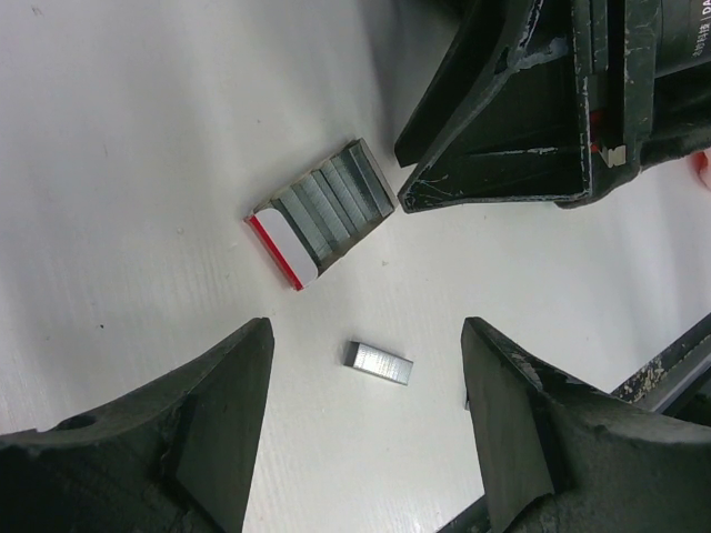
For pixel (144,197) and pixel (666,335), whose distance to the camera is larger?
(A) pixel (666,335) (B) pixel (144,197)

A

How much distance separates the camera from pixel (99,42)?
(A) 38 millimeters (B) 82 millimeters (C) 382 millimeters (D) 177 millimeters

D

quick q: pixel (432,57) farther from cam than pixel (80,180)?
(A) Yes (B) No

A

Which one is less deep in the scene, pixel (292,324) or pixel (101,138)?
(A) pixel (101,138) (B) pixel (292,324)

A

